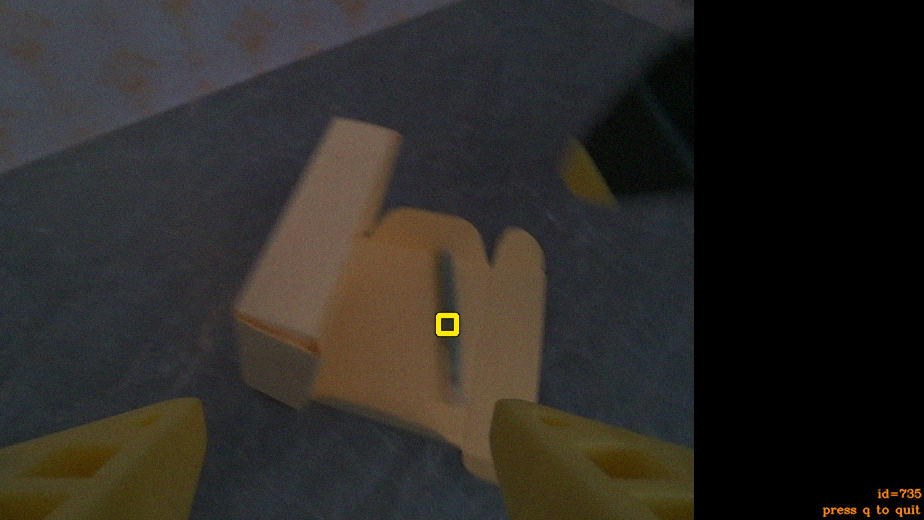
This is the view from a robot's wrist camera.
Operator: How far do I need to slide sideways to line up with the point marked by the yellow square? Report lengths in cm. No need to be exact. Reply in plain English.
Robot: For the point marked by the yellow square: 7 cm right.
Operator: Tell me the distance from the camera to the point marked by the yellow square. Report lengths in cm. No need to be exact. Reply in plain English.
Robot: It's roughly 31 cm from the lens.
